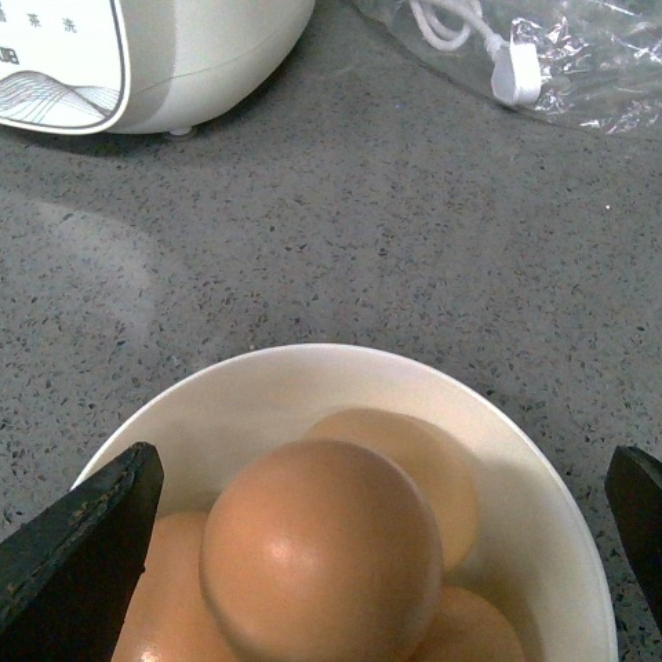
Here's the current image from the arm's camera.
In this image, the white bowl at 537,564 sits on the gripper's right.
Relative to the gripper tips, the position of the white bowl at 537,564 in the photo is lower.
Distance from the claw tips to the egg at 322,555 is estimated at 2.4cm.
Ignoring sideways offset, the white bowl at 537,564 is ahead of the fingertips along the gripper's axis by 0.7cm.
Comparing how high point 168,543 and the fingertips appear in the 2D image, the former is lower.
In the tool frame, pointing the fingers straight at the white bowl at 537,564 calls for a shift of 4.0cm right and 3.9cm down.
